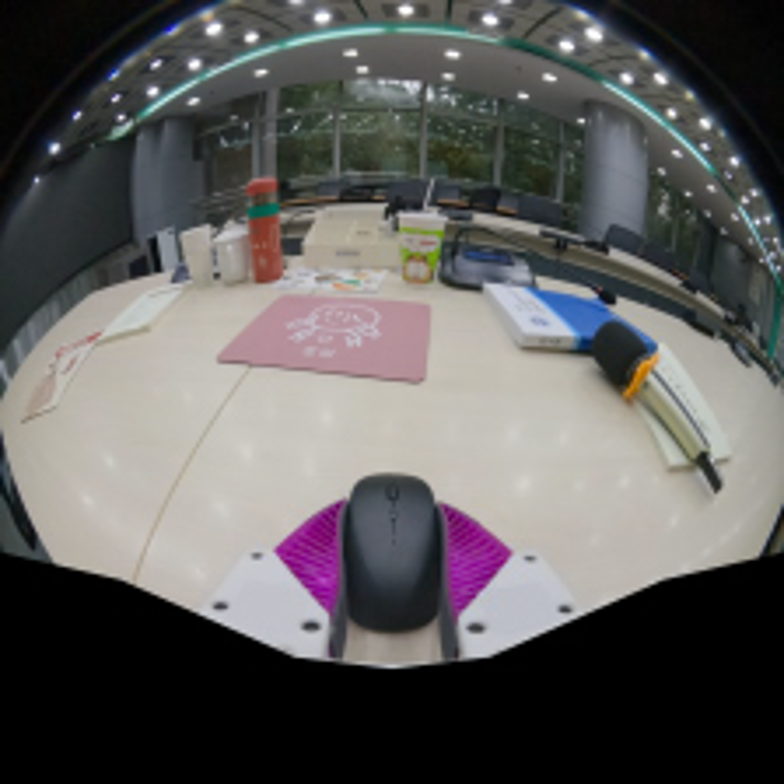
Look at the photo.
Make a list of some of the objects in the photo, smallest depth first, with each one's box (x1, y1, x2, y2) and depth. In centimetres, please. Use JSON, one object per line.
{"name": "pink mouse pad", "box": [217, 298, 430, 382], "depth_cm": 37.8}
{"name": "blue and white book", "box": [483, 284, 658, 354], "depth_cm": 40.3}
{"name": "red bottle", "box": [245, 178, 284, 284], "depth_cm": 46.0}
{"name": "green and white cup", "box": [399, 214, 448, 284], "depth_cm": 47.0}
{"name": "white cup", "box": [178, 224, 214, 287], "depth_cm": 51.6}
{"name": "white cup", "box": [214, 224, 252, 284], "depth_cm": 51.6}
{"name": "black electronic device", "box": [441, 242, 536, 290], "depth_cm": 56.2}
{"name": "black electronic device", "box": [340, 182, 378, 203], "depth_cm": 228.7}

